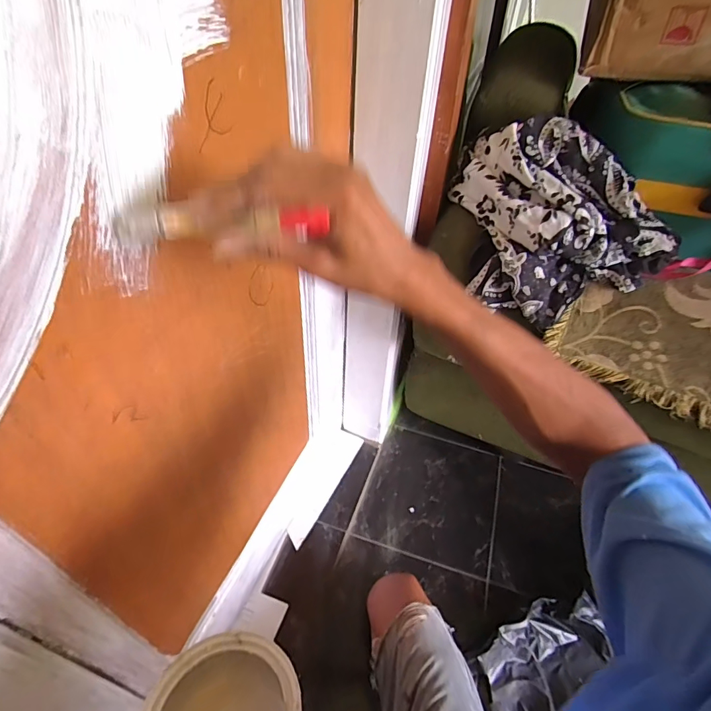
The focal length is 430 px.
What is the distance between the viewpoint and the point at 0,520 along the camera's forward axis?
0.309 m

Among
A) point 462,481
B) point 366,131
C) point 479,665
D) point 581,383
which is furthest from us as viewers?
point 462,481

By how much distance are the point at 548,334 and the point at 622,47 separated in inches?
16.09

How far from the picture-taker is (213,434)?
52.3cm

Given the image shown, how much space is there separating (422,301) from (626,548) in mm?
203

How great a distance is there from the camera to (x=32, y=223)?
26.6 cm

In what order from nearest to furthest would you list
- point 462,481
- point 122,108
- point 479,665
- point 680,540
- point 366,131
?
point 680,540, point 122,108, point 366,131, point 479,665, point 462,481

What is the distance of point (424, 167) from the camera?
2.046 ft

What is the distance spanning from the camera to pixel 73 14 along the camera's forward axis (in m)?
0.242

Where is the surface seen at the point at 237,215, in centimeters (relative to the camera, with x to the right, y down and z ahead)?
(-6.6, -7.9, 24.5)

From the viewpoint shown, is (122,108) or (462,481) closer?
(122,108)

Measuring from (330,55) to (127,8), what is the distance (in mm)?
291

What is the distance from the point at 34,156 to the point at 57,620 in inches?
15.19

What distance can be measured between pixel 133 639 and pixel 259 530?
0.392 m

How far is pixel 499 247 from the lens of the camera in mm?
577

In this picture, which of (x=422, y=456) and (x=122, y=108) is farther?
(x=422, y=456)

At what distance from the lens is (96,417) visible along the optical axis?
13.97 inches

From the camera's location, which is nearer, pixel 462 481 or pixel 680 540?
pixel 680 540

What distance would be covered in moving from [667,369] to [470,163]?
15.26 inches

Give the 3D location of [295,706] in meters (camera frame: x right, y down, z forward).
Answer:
(-0.041, 0.246, 0.315)

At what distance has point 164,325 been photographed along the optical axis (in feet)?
1.263

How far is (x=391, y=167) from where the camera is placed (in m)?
0.602

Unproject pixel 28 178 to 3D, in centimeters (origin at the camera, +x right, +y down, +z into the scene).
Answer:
(-19.0, -10.3, 25.7)
